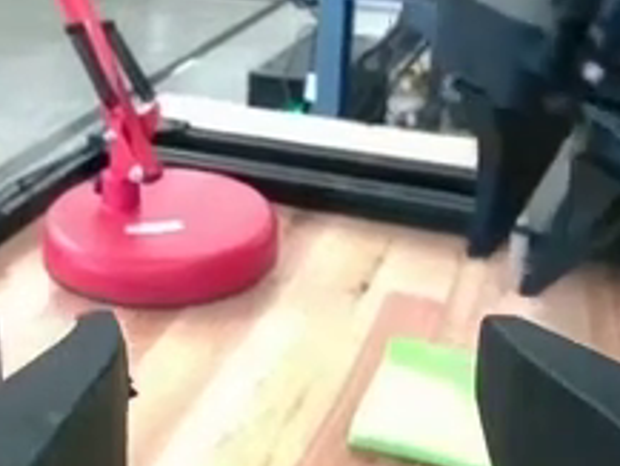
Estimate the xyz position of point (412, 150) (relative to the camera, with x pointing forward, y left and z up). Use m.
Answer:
(0.723, -0.078, 0.065)

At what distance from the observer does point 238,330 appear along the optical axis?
51.1 cm

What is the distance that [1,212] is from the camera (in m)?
0.59

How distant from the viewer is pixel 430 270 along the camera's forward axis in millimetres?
583

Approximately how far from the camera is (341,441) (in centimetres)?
43.2

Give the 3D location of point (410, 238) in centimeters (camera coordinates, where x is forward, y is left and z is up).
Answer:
(62.4, -6.5, -0.3)

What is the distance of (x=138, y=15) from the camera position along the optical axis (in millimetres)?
4431

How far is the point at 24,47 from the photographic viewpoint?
3959mm

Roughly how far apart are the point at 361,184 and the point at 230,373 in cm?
22.8

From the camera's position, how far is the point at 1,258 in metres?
0.57

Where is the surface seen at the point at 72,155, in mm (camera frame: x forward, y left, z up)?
(666, 174, 57)

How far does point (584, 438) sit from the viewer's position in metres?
0.08

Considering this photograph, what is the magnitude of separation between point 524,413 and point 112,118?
489 mm

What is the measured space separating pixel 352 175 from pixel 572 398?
0.61 m

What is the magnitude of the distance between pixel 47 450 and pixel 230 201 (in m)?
0.53

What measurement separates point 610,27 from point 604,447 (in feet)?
0.91

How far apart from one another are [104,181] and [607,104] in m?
0.32

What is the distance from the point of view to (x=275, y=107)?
7.080ft
